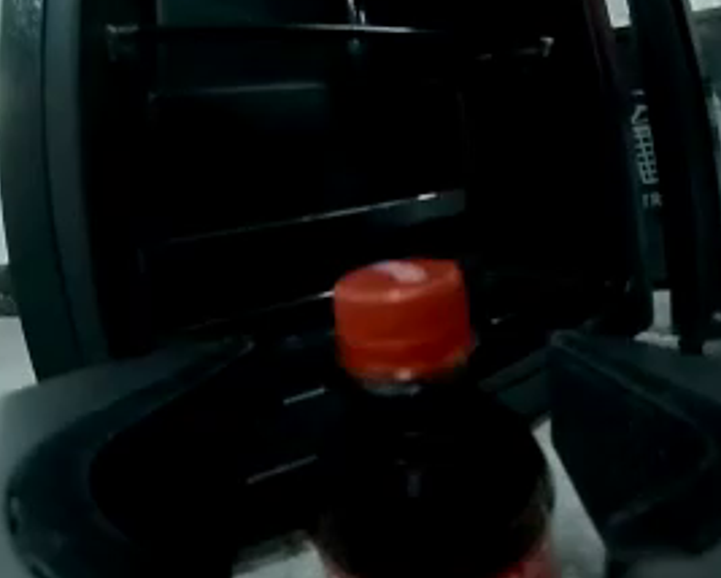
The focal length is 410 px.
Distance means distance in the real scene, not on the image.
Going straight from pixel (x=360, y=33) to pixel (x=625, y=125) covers twenty-one centimetres.
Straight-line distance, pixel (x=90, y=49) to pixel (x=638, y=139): forty-four centimetres.
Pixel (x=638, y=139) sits thirty-three centimetres from the camera.
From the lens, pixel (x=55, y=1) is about eleven centimetres away.
